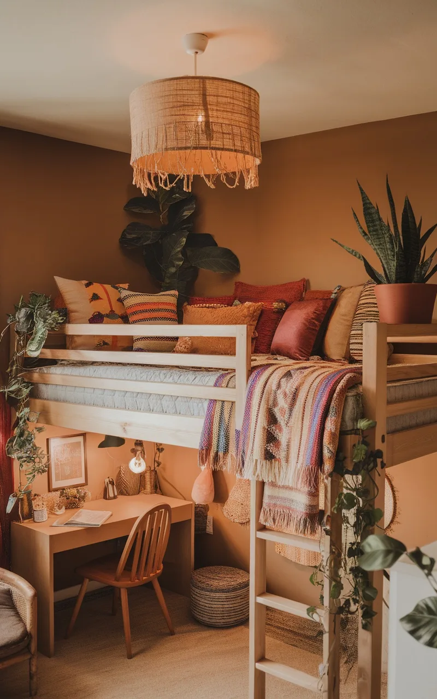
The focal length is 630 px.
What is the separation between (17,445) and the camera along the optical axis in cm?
355

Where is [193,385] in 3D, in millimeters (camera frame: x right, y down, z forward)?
(-104, 149, 2639)

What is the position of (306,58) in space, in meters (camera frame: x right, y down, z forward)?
(0.38, -1.27, 2.75)

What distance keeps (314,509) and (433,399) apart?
0.75 m

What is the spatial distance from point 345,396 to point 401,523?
1.57m

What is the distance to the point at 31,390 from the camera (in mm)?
3721

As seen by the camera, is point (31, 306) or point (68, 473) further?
point (68, 473)

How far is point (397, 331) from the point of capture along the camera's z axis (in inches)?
92.5

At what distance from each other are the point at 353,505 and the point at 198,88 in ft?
5.13

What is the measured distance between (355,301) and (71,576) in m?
2.59

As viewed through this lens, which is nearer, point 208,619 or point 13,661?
point 13,661

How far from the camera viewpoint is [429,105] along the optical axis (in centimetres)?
335

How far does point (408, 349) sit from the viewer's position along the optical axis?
347cm

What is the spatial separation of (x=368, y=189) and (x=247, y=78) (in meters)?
1.07

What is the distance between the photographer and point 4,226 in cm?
382

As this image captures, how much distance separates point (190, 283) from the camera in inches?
182

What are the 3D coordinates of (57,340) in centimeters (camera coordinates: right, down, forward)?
(-102, -6, 401)

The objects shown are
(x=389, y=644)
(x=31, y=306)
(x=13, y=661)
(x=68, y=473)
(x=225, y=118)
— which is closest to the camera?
(x=389, y=644)

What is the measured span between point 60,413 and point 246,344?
4.84 ft

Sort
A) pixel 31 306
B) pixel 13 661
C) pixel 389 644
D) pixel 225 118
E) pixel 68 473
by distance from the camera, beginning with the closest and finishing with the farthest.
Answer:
pixel 389 644 < pixel 225 118 < pixel 13 661 < pixel 31 306 < pixel 68 473

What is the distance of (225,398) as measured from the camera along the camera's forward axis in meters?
2.50

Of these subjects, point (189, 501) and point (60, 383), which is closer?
point (60, 383)

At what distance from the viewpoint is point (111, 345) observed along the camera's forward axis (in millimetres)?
3904
